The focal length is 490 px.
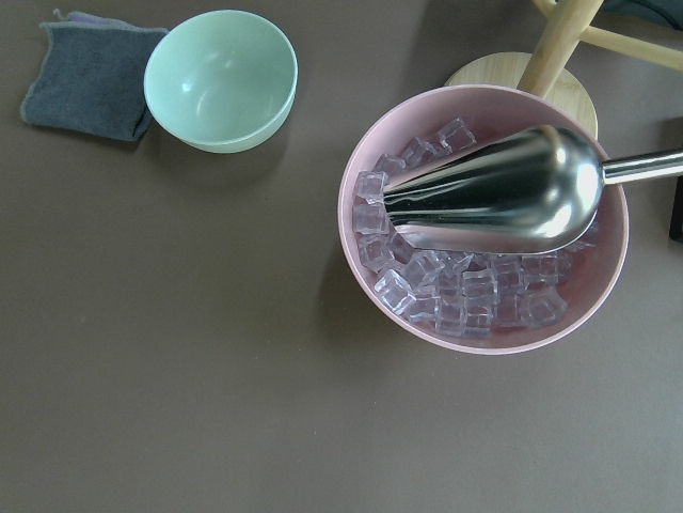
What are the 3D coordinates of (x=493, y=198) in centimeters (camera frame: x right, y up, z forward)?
(10.3, 3.9, 33.8)

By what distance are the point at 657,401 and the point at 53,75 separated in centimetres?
62.3

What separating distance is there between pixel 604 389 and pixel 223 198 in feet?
1.193

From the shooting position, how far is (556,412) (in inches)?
15.49

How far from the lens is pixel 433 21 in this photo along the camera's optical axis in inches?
19.55

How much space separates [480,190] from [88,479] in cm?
37.9

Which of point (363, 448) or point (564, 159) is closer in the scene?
point (564, 159)

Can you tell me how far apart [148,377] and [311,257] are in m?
0.170

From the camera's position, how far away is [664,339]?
40.5 cm

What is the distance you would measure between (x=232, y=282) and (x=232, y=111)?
0.539ft

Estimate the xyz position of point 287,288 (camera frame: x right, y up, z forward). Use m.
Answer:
(-0.048, -0.029, 0.430)

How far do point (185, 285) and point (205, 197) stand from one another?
84 millimetres

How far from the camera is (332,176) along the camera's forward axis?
0.457 meters

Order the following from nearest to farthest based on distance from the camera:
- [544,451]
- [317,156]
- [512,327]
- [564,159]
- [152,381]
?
[564,159]
[512,327]
[544,451]
[152,381]
[317,156]

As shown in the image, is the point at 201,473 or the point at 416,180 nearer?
the point at 416,180

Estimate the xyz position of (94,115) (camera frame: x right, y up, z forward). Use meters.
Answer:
(-0.240, 0.134, 0.475)

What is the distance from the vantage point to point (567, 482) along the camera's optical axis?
38.0cm

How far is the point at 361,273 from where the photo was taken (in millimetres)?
351

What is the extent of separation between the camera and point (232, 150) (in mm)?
429

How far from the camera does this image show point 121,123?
470mm

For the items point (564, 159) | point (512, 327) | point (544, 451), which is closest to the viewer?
point (564, 159)

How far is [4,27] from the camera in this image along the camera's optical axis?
520 mm

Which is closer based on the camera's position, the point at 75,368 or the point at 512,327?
the point at 512,327
